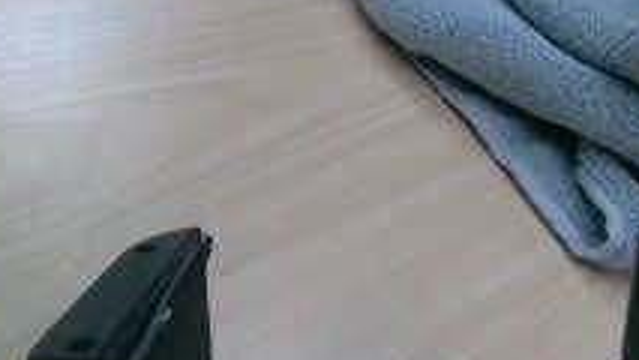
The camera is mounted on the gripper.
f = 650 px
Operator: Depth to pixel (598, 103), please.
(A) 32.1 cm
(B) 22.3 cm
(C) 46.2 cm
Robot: B
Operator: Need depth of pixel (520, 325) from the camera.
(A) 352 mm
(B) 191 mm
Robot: B
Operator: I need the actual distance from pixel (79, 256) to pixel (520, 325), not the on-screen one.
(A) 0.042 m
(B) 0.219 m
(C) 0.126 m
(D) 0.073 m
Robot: C
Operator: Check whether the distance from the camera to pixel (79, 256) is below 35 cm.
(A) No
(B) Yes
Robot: B
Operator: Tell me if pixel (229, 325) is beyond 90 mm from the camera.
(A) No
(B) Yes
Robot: B
